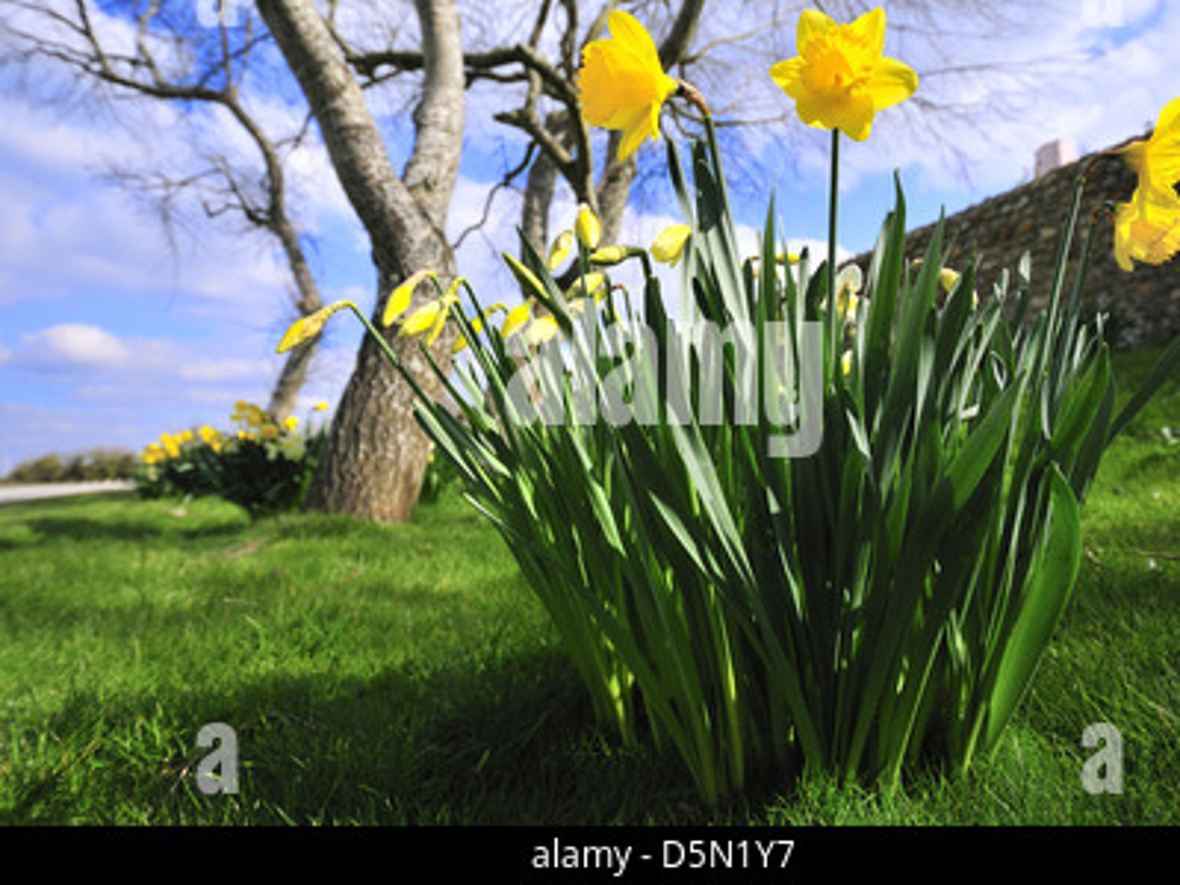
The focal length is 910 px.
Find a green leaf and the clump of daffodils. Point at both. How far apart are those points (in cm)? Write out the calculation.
Green leaf: at (1036, 603), depth ≈ 46.7 cm
Clump of daffodils: at (759, 523), depth ≈ 47.6 cm
Offset in the image plane ≈ 14.8 cm
Depth offset = 47.6 - 46.7 = 0.9 cm
Distance = √(offset in the image plane² + depth offset²) = √(14.8² + 0.9²) = 14.8 cm
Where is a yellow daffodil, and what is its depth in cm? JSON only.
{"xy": [1157, 184], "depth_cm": 48.2}
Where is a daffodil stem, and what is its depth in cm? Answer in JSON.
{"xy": [833, 252], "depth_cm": 44.7}
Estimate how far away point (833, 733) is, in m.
0.492
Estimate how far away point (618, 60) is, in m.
0.414
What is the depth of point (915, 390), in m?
0.454
